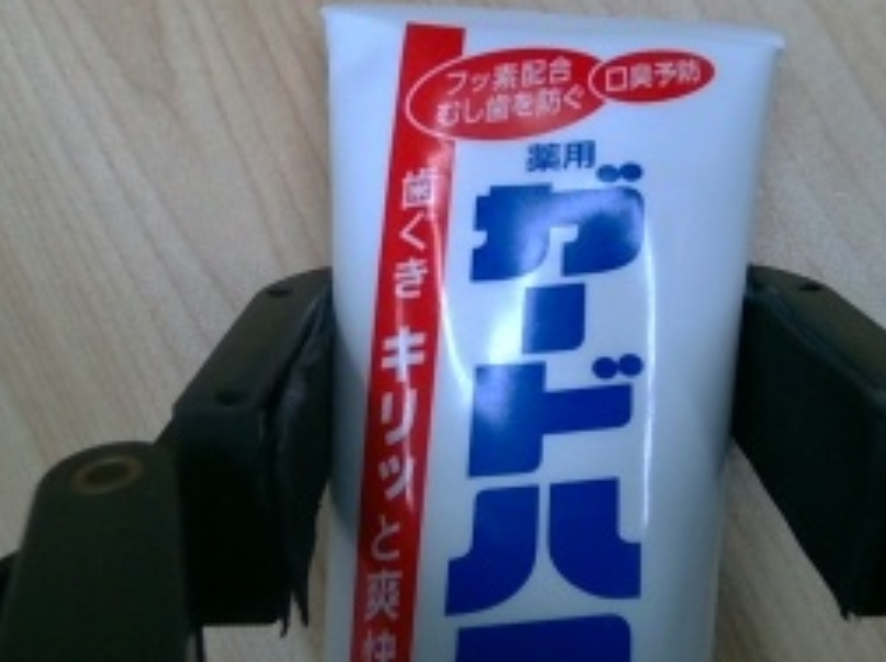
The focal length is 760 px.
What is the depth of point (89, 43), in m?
0.113
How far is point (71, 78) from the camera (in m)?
0.113
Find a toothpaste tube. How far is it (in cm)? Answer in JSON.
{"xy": [544, 134], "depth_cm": 8.9}
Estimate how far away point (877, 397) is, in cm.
6.5
